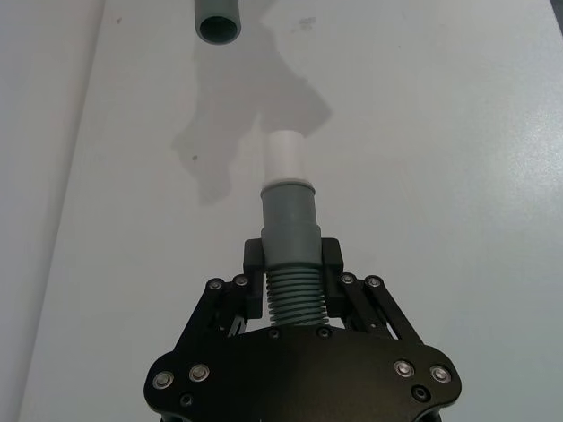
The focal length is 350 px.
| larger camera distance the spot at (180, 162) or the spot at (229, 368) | The spot at (180, 162). |
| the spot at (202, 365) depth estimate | 0.11 m. |
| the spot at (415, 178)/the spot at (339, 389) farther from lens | The spot at (415, 178). |
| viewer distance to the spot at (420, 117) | 0.33 m. |
